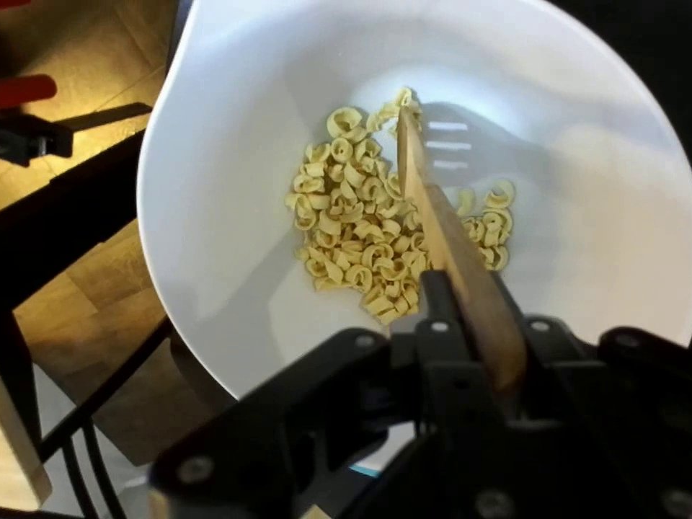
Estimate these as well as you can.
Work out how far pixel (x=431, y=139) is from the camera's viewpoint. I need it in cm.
37.3
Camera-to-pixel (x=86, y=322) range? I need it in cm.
171.1
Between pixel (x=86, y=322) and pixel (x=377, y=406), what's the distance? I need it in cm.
179.9
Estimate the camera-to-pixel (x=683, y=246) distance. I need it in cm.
24.0
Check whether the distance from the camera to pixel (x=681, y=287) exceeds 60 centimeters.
no
